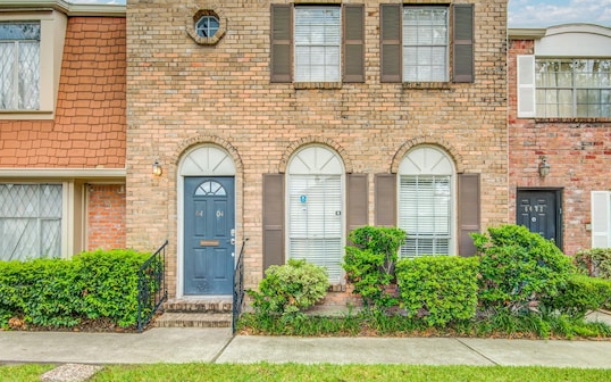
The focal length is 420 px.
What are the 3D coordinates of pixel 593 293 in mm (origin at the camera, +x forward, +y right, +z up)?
(6374, 4302, -1534)

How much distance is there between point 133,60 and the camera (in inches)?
290

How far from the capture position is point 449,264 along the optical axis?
6.31 meters

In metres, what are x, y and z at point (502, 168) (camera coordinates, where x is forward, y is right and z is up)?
(7.40, 3.44, 0.39)

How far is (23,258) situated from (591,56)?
38.4 ft

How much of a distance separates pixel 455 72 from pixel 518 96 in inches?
75.4

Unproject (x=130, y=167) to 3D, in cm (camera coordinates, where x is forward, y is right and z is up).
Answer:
(734, -305, 41)

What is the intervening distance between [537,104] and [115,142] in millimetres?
8238

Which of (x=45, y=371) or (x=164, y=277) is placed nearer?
(x=45, y=371)

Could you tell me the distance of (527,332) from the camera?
6.32m

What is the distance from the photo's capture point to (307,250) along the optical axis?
7427mm

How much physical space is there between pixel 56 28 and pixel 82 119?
177cm

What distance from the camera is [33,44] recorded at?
7.82 meters

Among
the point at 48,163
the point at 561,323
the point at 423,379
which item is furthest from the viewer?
the point at 48,163

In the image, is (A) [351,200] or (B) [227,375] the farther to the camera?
(A) [351,200]

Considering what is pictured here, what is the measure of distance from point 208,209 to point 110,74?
10.3 ft

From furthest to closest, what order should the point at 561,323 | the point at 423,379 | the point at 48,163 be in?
the point at 48,163 → the point at 561,323 → the point at 423,379

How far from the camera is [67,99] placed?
7731 mm

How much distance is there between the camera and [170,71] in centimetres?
736

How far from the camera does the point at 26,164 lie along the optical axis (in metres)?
7.51

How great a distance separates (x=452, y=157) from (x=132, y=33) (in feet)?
19.7

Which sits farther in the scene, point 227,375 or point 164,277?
point 164,277

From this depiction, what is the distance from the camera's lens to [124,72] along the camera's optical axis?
778 centimetres
